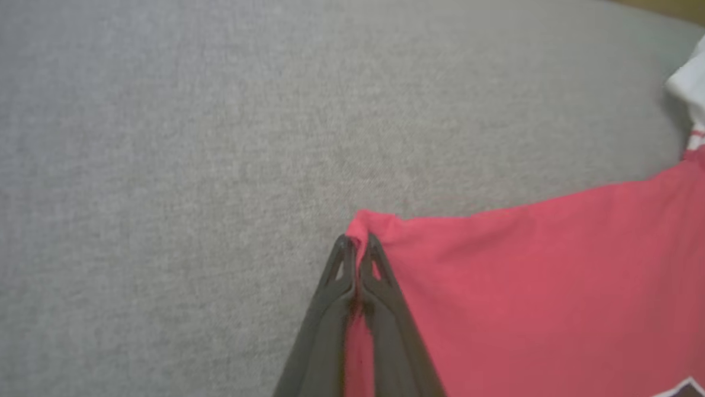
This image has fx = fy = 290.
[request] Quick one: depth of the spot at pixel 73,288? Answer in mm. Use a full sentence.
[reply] In this image, the depth of the spot at pixel 73,288 is roughly 91 millimetres.
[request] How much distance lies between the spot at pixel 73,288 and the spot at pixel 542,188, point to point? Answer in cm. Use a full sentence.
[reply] As the crow flies, the spot at pixel 73,288 to the spot at pixel 542,188 is 20.1 centimetres.
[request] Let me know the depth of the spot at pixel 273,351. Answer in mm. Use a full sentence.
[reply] The spot at pixel 273,351 lies at roughly 97 millimetres from the camera.
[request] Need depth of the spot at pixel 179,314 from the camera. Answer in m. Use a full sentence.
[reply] From the viewpoint of this photo, the spot at pixel 179,314 is 0.095 metres away.
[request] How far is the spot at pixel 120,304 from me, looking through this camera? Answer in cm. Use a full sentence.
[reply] The camera is separated from the spot at pixel 120,304 by 9.3 centimetres.
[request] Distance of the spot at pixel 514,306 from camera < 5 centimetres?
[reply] no
